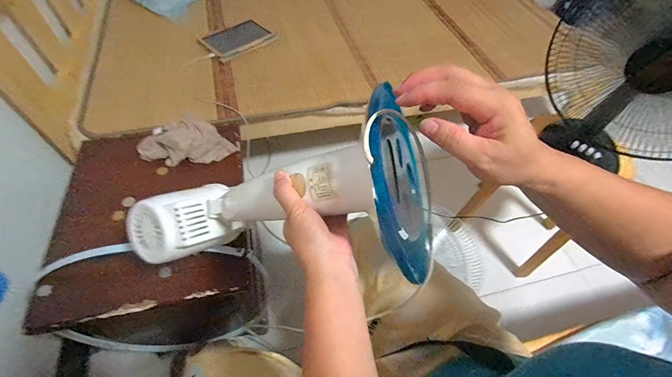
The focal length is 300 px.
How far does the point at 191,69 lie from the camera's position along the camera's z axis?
0.990 meters

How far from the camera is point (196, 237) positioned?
0.409m

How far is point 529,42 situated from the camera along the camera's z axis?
125.4cm

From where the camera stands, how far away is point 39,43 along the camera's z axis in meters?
0.854

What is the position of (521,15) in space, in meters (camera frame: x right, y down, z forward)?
(0.795, -0.739, 1.300)

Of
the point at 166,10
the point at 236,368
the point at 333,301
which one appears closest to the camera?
the point at 333,301

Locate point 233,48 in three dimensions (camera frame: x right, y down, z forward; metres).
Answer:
(-0.361, -0.494, 1.070)

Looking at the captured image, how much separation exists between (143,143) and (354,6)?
1.078m

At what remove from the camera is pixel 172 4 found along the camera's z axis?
1.182 m

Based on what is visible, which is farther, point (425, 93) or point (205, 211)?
point (205, 211)

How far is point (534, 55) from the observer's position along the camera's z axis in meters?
1.222

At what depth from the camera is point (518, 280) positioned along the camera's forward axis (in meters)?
1.051

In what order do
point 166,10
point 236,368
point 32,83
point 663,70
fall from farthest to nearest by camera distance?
point 166,10 > point 32,83 > point 663,70 > point 236,368

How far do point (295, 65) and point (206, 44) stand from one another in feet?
1.054

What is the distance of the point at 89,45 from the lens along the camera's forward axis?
1.007 m

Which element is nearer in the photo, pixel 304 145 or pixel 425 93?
pixel 425 93

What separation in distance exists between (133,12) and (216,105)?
0.639 metres

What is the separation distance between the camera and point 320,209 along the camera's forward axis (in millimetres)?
316

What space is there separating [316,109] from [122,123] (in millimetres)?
546

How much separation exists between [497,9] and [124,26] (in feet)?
4.990

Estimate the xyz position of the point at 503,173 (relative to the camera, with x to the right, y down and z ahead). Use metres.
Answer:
(0.132, -0.012, 0.239)

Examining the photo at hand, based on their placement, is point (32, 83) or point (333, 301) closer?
point (333, 301)

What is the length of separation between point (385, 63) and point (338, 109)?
0.310 m
